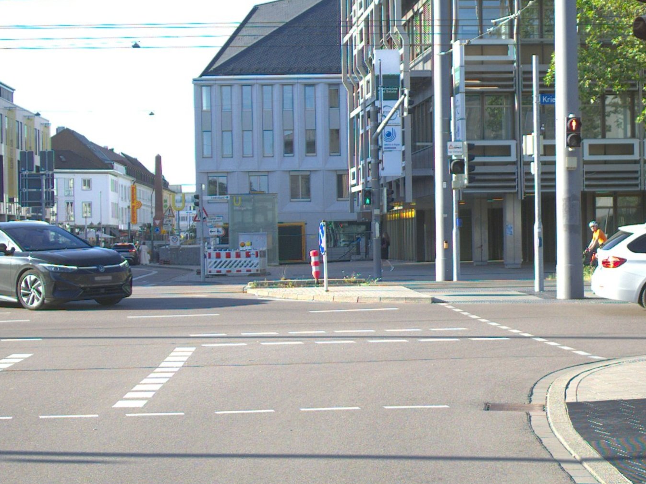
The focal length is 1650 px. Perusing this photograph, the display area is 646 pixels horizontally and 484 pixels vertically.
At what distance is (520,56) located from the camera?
65.5 m

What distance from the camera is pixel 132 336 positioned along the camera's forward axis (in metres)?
22.2

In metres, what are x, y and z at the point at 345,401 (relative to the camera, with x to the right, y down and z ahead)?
(0.19, 1.35, 14.04)

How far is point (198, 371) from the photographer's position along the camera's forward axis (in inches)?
676

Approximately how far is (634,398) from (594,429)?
2.17 meters

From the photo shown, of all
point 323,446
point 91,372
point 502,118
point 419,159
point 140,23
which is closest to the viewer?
point 323,446

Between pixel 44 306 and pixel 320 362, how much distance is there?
1177cm

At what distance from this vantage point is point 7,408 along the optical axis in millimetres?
13682

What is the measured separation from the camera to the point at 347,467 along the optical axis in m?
10.2

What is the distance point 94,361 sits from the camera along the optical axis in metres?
18.4

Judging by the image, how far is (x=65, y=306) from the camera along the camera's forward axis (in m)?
29.4

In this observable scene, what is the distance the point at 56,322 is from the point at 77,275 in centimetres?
356

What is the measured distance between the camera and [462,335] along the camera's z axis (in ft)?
72.2

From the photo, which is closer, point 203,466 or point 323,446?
point 203,466

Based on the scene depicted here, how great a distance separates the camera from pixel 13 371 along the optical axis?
17.4 meters

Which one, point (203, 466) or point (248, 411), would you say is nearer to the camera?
point (203, 466)

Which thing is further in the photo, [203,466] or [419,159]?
[419,159]

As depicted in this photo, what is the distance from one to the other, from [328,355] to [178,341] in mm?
2967

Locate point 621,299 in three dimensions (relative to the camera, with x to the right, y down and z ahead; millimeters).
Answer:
(4641, 890, 25483)

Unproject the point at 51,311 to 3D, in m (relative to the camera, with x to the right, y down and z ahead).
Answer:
(-4.60, 1.17, 27.95)

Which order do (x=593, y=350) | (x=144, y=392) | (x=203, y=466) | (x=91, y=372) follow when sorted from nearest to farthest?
(x=203, y=466) → (x=144, y=392) → (x=91, y=372) → (x=593, y=350)

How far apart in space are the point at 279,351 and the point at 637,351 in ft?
14.0

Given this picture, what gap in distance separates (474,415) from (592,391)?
208 cm
